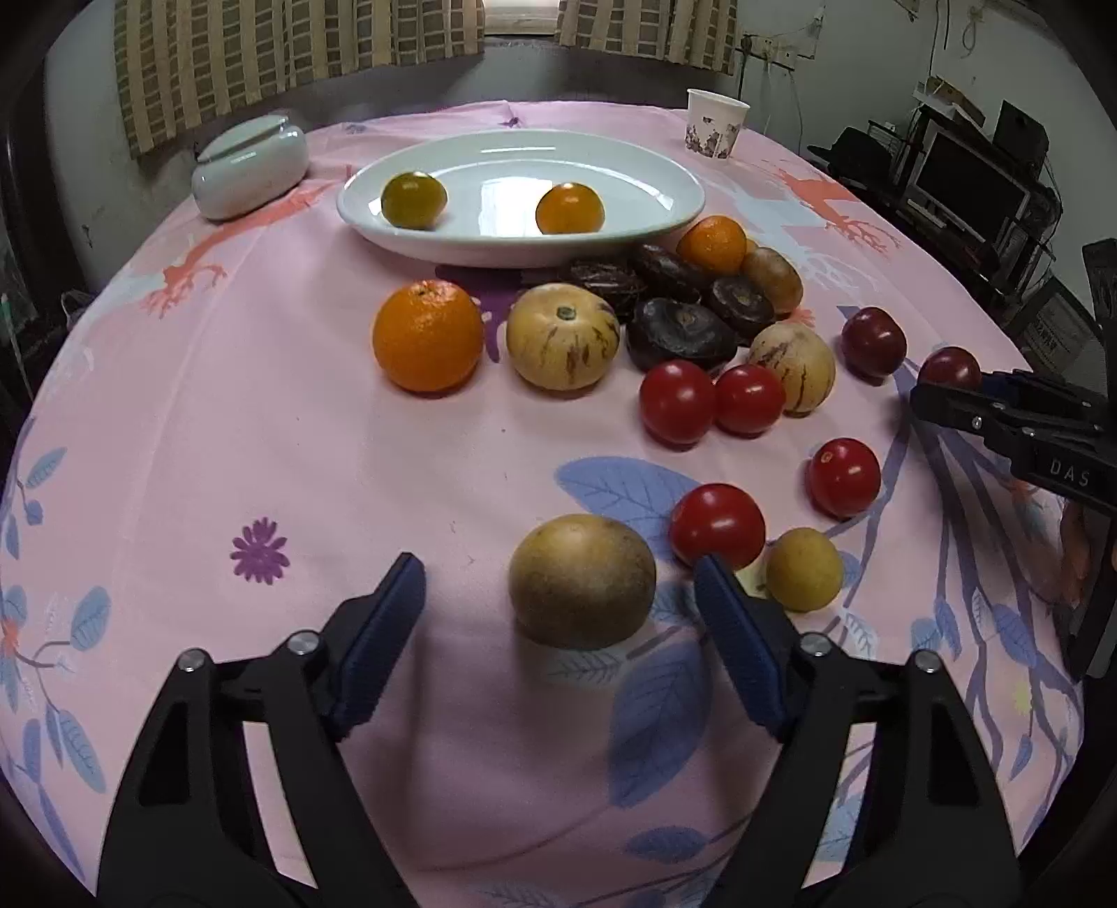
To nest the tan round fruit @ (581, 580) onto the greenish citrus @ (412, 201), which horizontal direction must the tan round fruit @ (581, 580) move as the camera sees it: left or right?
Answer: Left.
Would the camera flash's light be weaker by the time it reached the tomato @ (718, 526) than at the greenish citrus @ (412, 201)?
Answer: No.
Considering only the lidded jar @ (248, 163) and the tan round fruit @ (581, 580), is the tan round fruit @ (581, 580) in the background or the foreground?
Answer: The foreground.
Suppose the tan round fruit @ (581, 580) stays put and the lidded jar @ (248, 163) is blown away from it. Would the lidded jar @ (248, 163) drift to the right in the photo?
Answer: No.
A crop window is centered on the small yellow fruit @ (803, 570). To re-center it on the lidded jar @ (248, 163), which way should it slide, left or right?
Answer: Left.
